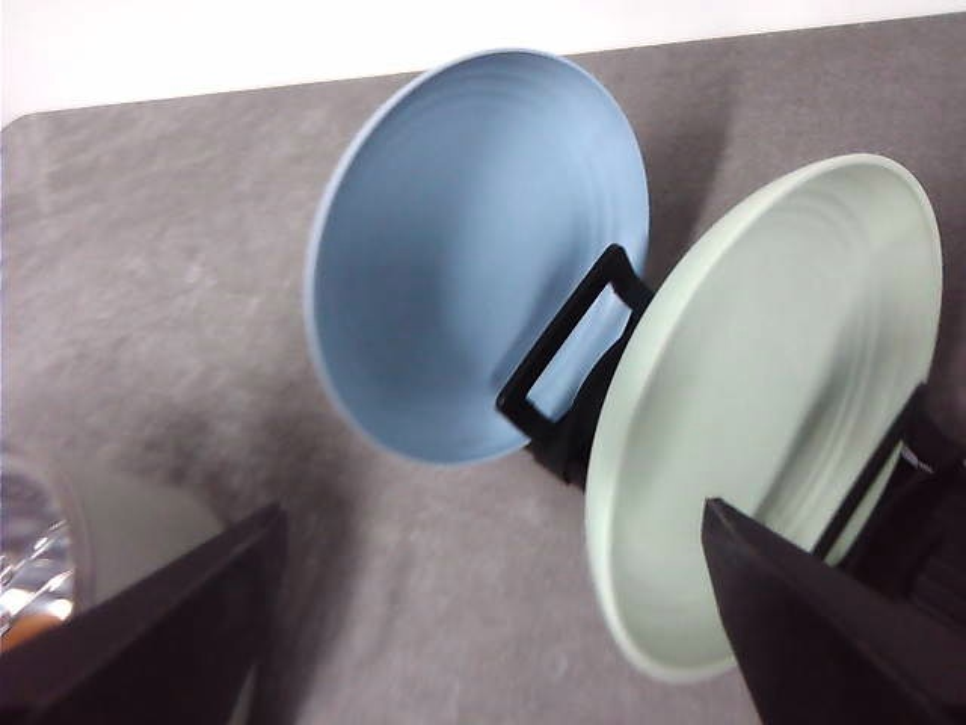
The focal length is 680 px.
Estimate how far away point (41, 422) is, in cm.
57.5
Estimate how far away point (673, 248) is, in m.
0.425
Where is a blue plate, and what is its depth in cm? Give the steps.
Position in the image: (485, 188)
Opposite edges: (354, 421), (584, 72)
Size in pixels = √((584 - 354)² + (421 - 72)²) = 418 px
Actual size ≈ 19.1 cm
Depth = focal length · actual size / size in pixels = 680 · 19.1 / 418 = 31.1 cm
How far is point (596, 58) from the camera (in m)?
0.516
